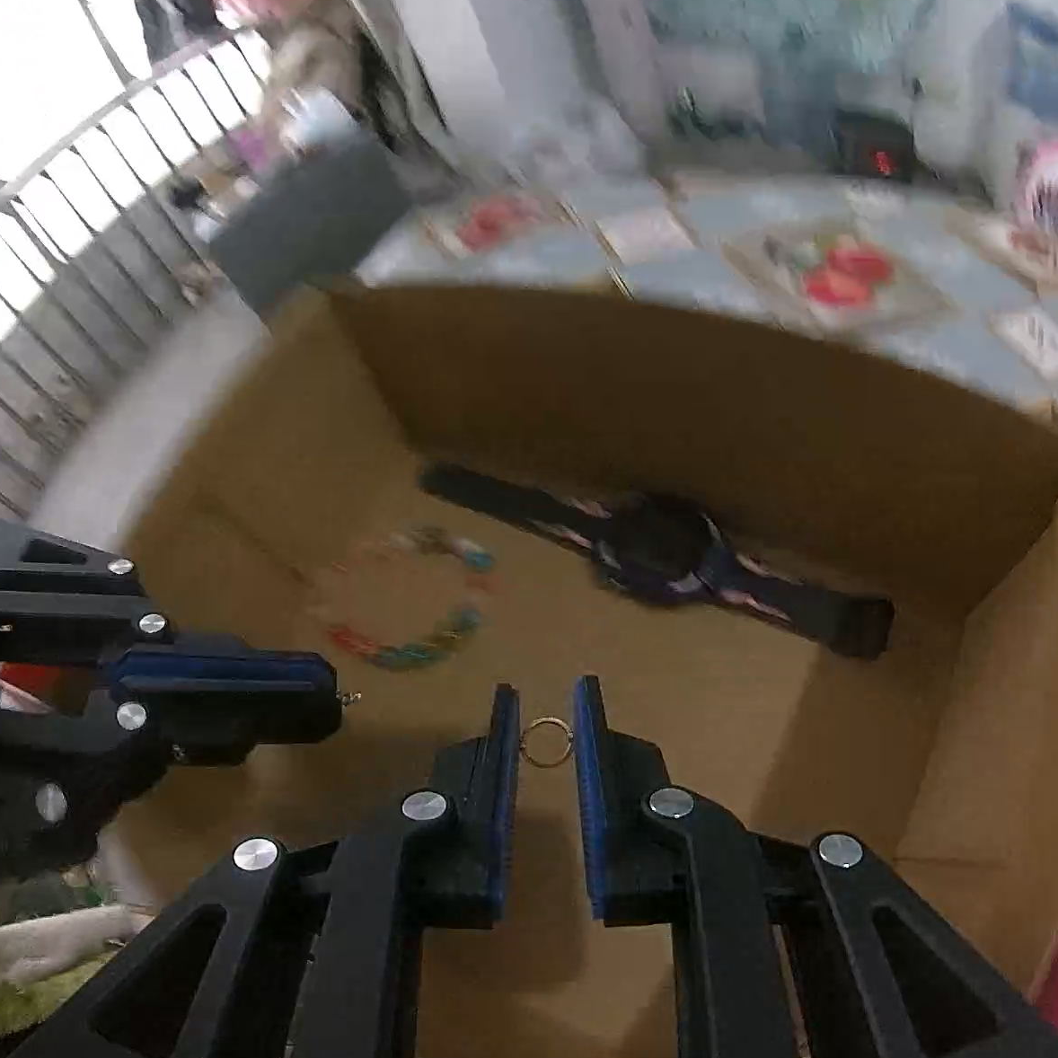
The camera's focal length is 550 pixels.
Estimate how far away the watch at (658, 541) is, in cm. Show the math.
Real span ~ 4.6 cm
Endpoints: (642, 601), (671, 496)
Apparent span = sqrt((671 - 642)**2 + (601 - 496)**2) = 109 px
Distance from the camera = focal length * real span / apparent span = 550 * 4.6 / 109 = 23.2 cm
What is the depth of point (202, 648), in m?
0.113
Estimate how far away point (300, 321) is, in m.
0.210
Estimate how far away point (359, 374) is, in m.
0.252
